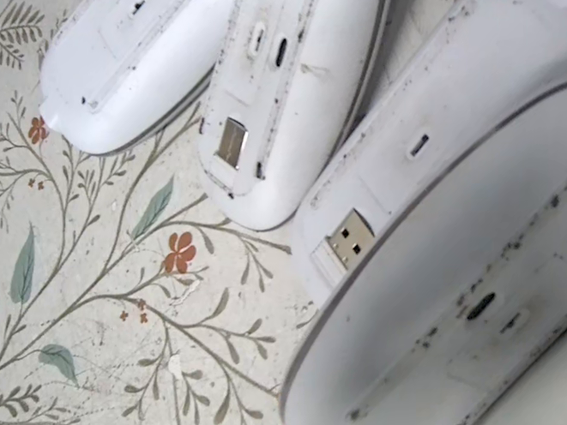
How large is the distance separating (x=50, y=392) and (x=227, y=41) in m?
0.160

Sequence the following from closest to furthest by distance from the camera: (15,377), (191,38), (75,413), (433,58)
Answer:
(433,58), (191,38), (75,413), (15,377)

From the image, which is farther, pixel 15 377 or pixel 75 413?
pixel 15 377

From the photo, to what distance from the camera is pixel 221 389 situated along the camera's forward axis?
222mm

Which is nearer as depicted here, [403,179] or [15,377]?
[403,179]

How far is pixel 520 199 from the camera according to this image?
0.108 meters

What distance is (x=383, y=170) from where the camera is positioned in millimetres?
162

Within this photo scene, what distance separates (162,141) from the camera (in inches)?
10.22

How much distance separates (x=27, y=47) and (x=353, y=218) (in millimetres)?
222

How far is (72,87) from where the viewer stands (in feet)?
0.825

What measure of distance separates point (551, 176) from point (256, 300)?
0.132 m

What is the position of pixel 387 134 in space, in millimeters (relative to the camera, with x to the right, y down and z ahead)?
(29, -20, 162)

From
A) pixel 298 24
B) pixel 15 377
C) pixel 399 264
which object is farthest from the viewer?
pixel 15 377

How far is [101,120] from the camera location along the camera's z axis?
24.1 cm

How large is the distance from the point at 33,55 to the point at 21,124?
0.103ft

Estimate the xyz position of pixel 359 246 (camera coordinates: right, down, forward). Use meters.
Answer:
(0.022, 0.009, 0.165)

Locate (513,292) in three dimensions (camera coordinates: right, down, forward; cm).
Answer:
(5.0, 1.7, 12.0)

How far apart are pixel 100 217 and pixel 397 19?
0.150 metres

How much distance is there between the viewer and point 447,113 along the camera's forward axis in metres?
0.150

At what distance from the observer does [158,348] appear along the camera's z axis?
245 millimetres

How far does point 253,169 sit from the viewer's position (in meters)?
0.194

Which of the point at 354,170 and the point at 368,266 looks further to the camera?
the point at 354,170
